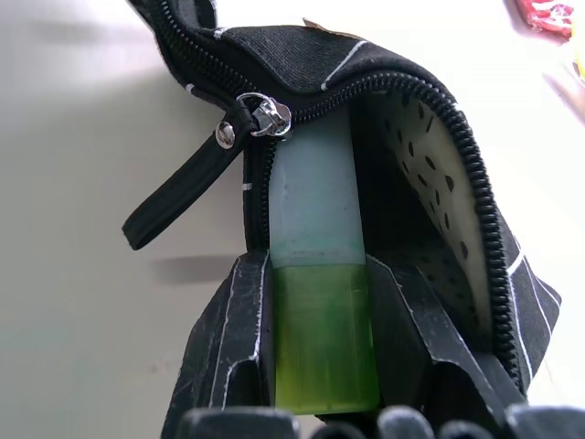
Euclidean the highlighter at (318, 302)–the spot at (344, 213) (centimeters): 2.4
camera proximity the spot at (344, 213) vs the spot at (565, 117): spot at (344, 213)
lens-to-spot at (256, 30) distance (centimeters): 9.5
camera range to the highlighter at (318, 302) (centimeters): 8.9
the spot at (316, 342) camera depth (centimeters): 8.7
